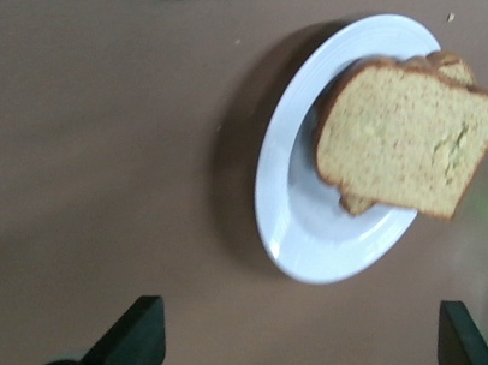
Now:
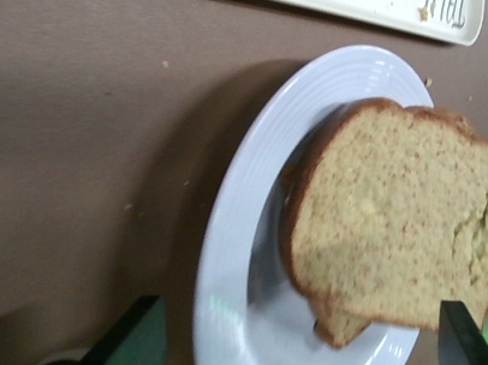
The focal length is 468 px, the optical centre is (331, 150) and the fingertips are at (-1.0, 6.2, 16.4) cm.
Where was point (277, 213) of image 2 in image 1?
[310, 129]
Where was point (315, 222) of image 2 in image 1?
[332, 139]
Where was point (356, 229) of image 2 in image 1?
[360, 145]
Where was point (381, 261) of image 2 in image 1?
[378, 165]
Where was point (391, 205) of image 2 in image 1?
[385, 130]
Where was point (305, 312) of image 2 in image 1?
[333, 191]
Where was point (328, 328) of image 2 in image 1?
[347, 202]
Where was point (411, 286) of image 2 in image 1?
[400, 182]
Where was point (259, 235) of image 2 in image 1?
[298, 141]
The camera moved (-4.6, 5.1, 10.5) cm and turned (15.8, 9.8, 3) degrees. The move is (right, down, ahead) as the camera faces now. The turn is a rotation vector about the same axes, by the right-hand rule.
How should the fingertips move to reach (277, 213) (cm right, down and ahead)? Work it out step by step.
Same point in image 1: (310, 129)
Lens distortion: small
Without the rotation = (310, 129) rotated by (-15.8, -9.8, -3) degrees = (229, 265)
Shift in y = 265 - 213 = 52 px
Pixels from centre = 265 - 150 = 115 px
Depth = (focal length * move down - pixels from centre * move ahead) / shift = (468 * 5.1 - 115 * 10.5) / 52 = (2386.8 - 1207.5) / 52 = 1179.3 / 52 = 22.7 cm
Right of the camera = (x - centre x) * depth / focal length = (277 - 331) * 22.7 / 468 = -2.6 cm
Down from the camera = (y - centre y) * depth / focal length = (213 - 150) * 22.7 / 468 = 3.1 cm
From the fingertips = (right, down, depth) - fingertips = (-2.6, 3.1, 22.7) - (-1.0, 6.2, 16.4) = (-1.6, -3.1, 6.3) cm
Between the fingers? no
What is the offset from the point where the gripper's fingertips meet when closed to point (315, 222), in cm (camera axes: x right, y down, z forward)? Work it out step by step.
Same point in image 1: (332, 139)
Lens distortion: small
Without the rotation = (332, 139) rotated by (-15.8, -9.8, -3) degrees = (252, 274)
Shift in x = 252 - 315 = -63 px
Pixels from centre = 252 - 331 = -79 px
Depth = (focal length * move right - pixels from centre * move ahead) / shift = (468 * (-4.6) - (-79) * 10.5) / (-63) = (-2152.8 - (-829.5)) / (-63) = -1323.3 / (-63) = 21.0 cm
Right of the camera = (x - centre x) * depth / focal length = (315 - 331) * 21.0 / 468 = -0.7 cm
Down from the camera = (y - centre y) * depth / focal length = (222 - 150) * 21.0 / 468 = 3.2 cm
From the fingertips = (right, down, depth) - fingertips = (-0.7, 3.2, 21.0) - (-1.0, 6.2, 16.4) = (0.3, -3.0, 4.6) cm
Between the fingers? no
